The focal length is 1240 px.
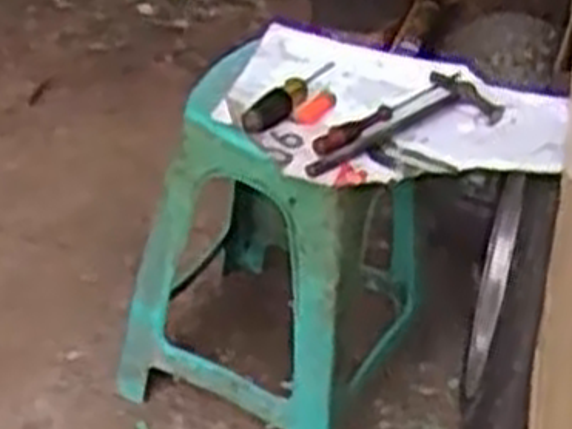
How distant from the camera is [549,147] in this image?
1.352m

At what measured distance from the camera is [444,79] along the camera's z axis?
4.736 ft

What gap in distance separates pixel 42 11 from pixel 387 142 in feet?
3.842

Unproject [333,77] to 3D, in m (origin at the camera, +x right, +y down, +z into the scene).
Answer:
(0.056, -0.158, 1.447)

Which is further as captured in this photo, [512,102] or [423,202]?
[423,202]

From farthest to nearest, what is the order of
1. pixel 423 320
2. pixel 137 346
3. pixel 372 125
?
pixel 423 320 > pixel 137 346 > pixel 372 125

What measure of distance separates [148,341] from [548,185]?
556mm

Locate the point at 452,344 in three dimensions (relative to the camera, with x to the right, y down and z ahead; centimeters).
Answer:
(24.0, 18.8, 177.3)

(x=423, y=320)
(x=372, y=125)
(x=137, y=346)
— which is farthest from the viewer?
(x=423, y=320)

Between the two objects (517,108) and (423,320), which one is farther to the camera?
(423,320)

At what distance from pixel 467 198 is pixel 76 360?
65.2 cm

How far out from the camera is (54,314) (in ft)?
5.800

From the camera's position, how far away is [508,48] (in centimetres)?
217.2

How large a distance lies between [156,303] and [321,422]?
0.255 metres

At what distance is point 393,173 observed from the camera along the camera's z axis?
52.28 inches

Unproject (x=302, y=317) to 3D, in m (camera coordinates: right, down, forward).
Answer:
(0.020, 0.121, 1.457)

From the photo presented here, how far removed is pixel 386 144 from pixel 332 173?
8.0 cm

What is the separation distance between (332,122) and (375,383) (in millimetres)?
503

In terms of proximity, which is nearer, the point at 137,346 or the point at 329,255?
the point at 329,255

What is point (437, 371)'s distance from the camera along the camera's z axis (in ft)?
5.689

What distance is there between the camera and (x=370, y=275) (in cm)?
169.3

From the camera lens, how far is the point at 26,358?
5.696 feet

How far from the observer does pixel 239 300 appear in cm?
186.1
